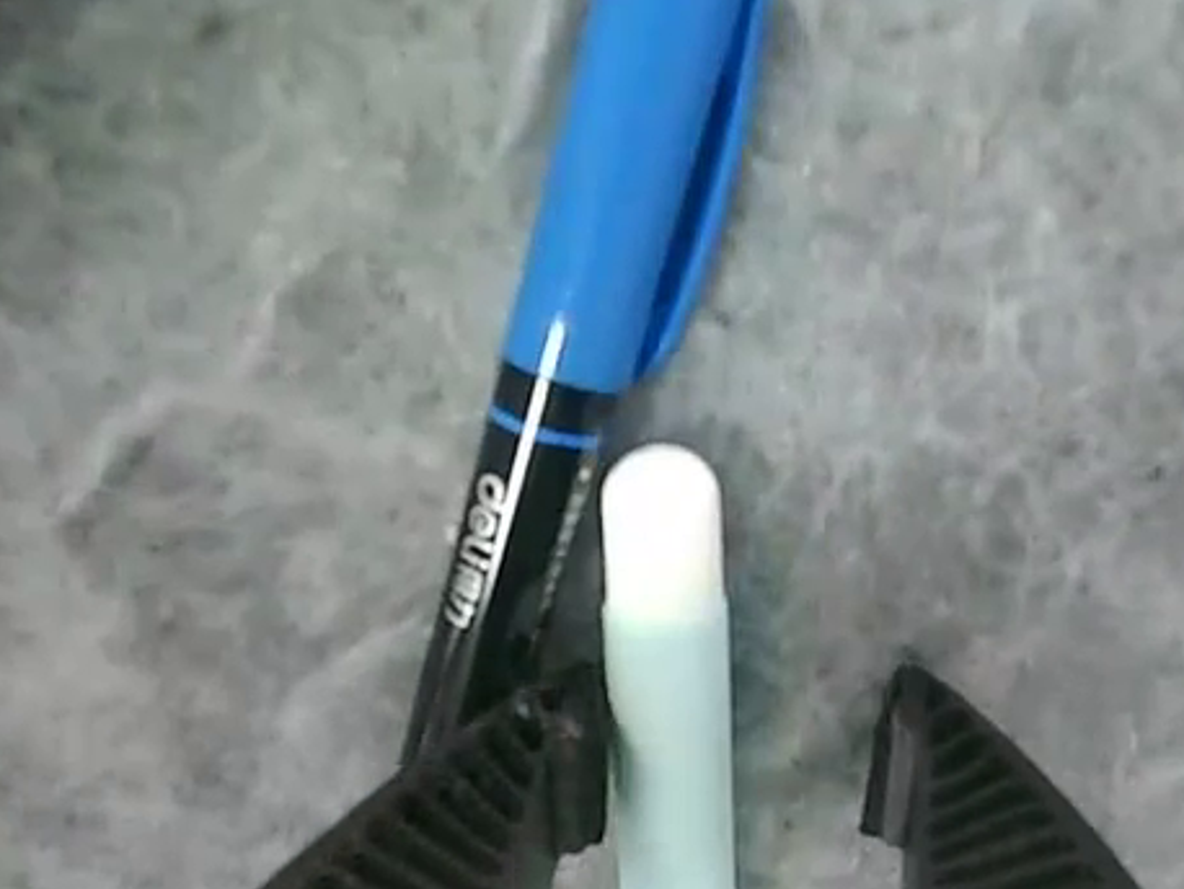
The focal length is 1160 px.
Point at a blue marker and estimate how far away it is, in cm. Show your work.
Location: (637, 195)
Edge pixels: (514, 315), (669, 355)
Size in the image = √((669 - 514)² + (355 - 315)²) = 160 px
Physical size ≈ 1.4 cm
Distance from the camera = focal length × physical size / size in the image = 1160 × 1.4 / 160 = 10.2 cm
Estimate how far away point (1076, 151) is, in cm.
10.5
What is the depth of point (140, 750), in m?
0.121
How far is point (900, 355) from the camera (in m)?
0.110
